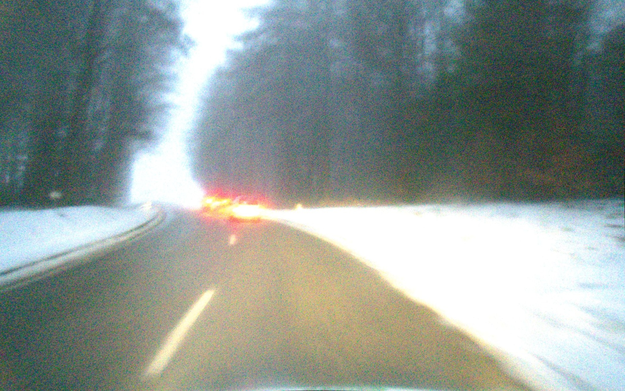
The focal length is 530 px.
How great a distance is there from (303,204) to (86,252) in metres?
17.9

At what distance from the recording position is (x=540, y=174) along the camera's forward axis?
12746 mm

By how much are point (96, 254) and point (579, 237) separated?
35.0ft

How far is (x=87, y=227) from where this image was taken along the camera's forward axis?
57.4 ft

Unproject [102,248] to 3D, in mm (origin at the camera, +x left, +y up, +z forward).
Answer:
(5632, -1402, 13739)

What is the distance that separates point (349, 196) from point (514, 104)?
62.8 feet

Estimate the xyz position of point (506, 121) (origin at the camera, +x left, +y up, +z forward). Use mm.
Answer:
(-6352, 2259, 17660)

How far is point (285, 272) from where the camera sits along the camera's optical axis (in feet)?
33.1

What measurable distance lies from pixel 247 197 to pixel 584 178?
797 inches

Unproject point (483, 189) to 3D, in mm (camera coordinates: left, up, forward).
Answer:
(-5336, 95, 16855)

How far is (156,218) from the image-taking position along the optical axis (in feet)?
92.9

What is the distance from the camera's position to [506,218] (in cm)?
1315

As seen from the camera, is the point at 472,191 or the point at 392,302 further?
the point at 472,191

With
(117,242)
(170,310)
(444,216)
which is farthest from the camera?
(444,216)

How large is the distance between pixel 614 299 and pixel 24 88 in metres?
16.8

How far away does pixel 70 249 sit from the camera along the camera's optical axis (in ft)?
42.9

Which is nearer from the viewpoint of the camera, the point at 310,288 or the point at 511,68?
the point at 310,288

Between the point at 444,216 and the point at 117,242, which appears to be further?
the point at 444,216

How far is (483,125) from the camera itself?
17.8 m

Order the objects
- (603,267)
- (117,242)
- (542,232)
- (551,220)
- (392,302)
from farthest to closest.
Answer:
(117,242)
(551,220)
(542,232)
(603,267)
(392,302)

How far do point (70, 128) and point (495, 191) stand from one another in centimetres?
2296

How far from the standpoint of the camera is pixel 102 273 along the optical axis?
933 cm

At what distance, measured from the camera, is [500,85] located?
57.0 ft
